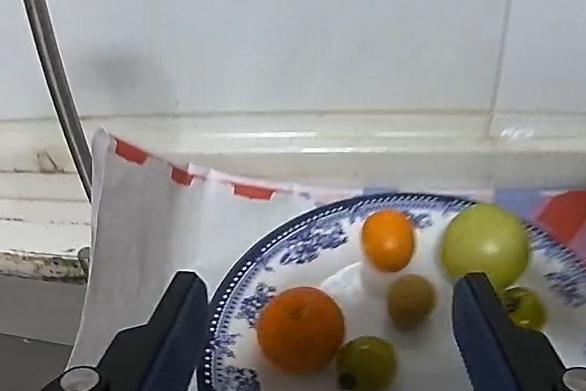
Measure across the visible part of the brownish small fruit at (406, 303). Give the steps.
True size ≈ 2.8 cm
Opposite edges: (391, 319), (429, 281)
Size in pixels = √((429 − 391)² + (319 − 281)²) = 54 px
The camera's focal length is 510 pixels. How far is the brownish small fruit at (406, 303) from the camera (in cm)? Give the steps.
Distance from the camera = focal length × true size ÷ size in pixels = 510 × 2.8 ÷ 54 = 26.4 cm
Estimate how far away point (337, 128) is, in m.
0.32
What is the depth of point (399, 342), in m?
0.25
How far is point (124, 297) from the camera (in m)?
0.23
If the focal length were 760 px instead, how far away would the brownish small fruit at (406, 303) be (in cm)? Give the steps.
Distance from the camera = focal length × true size ÷ size in pixels = 760 × 2.8 ÷ 54 = 39.4 cm
